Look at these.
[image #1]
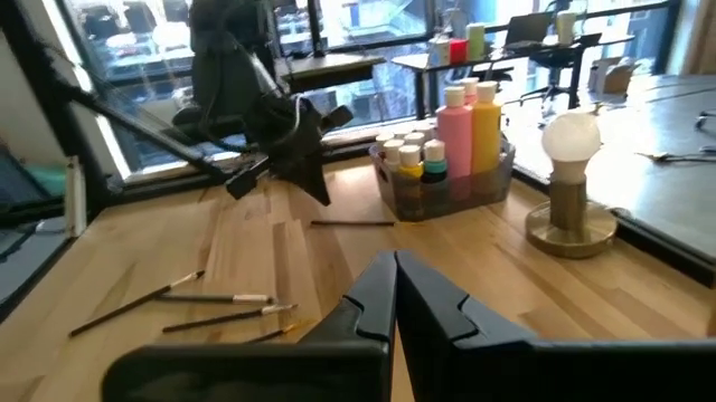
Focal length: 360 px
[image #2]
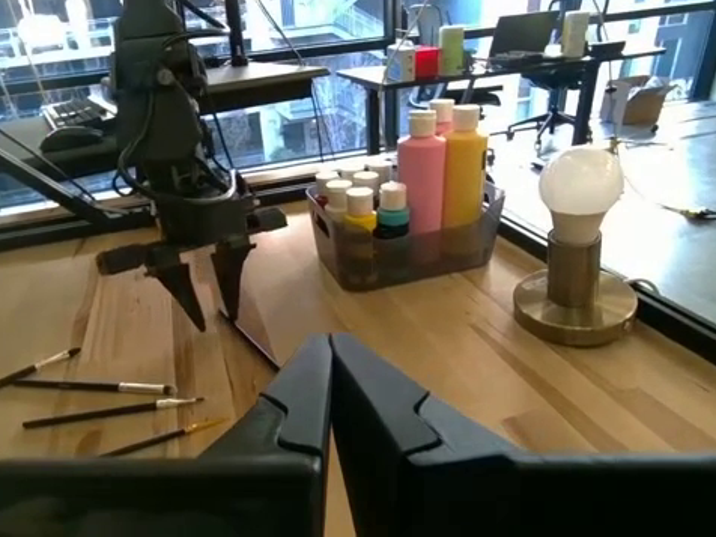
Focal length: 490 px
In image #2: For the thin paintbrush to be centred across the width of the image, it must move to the right.
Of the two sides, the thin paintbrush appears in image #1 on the left.
